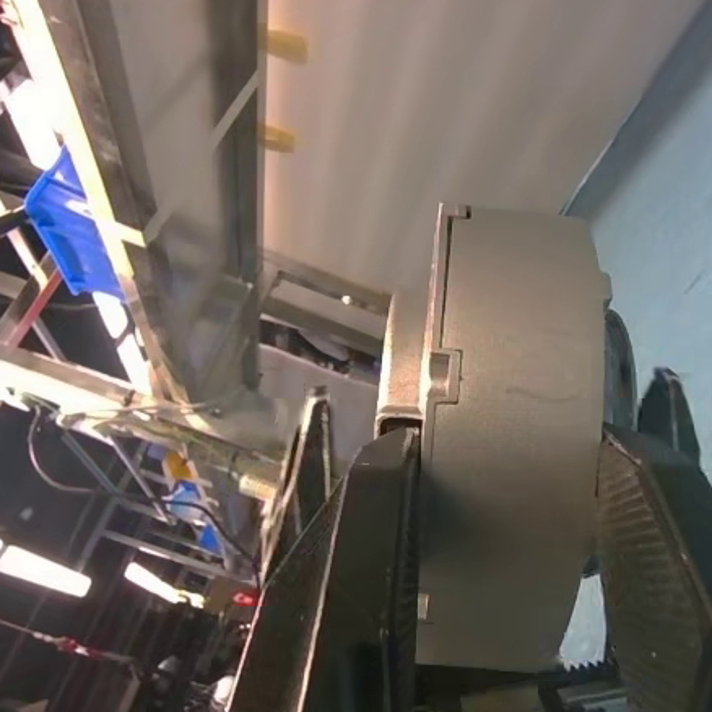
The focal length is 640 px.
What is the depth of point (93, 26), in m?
0.42
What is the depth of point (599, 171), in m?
0.73
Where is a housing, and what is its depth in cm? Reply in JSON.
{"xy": [506, 438], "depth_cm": 9.1}
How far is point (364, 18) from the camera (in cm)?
68.2
